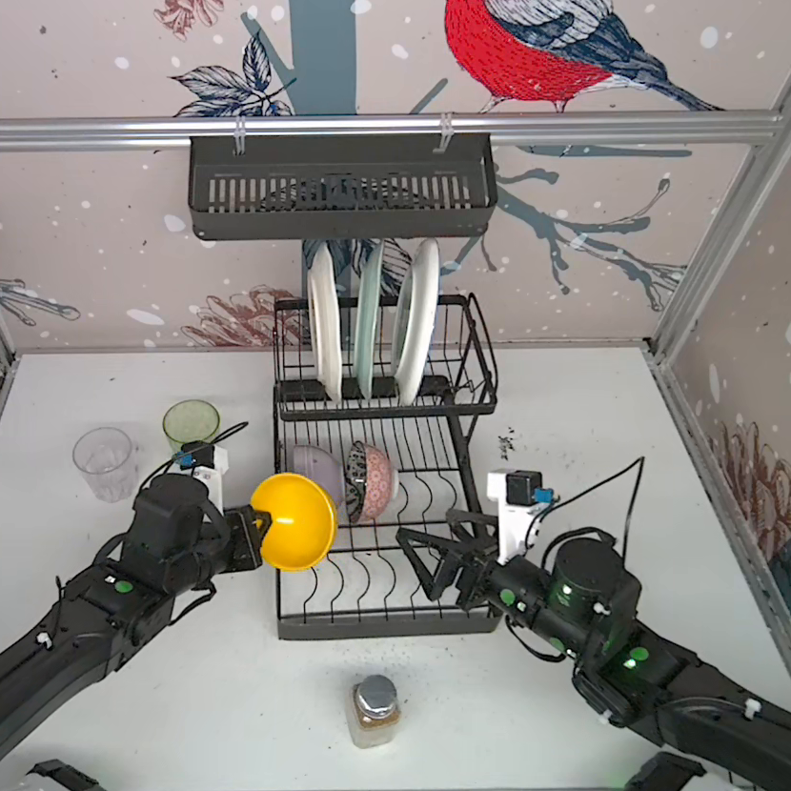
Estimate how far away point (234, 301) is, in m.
1.205
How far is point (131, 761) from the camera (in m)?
0.816
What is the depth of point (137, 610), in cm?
59.8
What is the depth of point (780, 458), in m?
0.967
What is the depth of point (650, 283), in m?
1.184
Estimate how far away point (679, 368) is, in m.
1.268
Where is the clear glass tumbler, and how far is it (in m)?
(105, 456), 1.049 m
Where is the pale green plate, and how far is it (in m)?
(369, 300), 0.777 m
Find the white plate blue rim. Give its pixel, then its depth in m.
(416, 329), 0.774 m
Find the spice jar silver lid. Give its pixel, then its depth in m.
(375, 716), 0.734 m
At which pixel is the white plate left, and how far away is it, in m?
(322, 303), 0.781 m
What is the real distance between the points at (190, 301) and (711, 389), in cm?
88.3
